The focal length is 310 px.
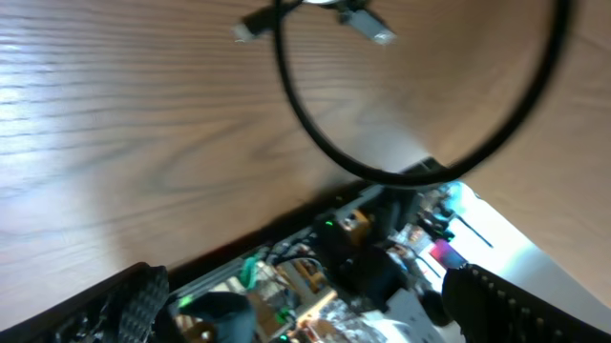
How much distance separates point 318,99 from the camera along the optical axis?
0.276 meters

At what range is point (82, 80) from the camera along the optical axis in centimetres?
13.6

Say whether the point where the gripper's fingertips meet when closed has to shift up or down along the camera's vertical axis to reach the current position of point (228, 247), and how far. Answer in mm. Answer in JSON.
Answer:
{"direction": "down", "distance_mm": 59}

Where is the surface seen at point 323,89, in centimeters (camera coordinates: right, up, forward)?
(1.4, 7.2, 27.0)

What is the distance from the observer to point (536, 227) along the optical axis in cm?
77.0

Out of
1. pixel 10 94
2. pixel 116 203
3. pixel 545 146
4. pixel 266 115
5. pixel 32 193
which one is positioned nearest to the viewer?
pixel 10 94

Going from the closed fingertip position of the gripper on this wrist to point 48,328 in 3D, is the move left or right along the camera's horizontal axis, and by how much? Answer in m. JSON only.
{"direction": "left", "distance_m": 0.048}

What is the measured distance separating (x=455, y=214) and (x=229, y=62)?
9.204ft

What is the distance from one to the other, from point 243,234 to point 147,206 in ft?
0.574

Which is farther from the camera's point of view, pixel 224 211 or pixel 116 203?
pixel 224 211

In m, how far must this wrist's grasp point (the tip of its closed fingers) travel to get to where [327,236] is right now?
0.385

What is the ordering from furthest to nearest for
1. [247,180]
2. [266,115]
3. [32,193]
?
[247,180]
[266,115]
[32,193]

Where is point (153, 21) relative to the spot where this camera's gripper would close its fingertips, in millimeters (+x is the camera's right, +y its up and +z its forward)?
(-68, 101, 43)

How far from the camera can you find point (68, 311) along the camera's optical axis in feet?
0.210

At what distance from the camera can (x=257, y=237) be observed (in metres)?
0.409

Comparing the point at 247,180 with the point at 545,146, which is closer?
the point at 247,180

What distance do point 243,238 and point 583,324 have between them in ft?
1.211

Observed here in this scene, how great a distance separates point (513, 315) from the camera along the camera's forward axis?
0.072 m

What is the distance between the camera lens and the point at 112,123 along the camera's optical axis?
0.161 meters

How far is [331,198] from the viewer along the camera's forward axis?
511mm

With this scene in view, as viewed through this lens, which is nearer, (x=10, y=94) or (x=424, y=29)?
(x=10, y=94)

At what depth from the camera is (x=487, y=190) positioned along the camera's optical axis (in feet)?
2.714

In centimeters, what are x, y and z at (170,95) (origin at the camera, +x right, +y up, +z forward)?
(-7.6, 4.3, 17.2)

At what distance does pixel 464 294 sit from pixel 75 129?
180 millimetres

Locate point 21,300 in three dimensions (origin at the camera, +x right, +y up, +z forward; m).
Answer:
(-0.198, -0.089, 0.213)

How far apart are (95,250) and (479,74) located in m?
0.648

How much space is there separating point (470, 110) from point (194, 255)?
0.730 meters
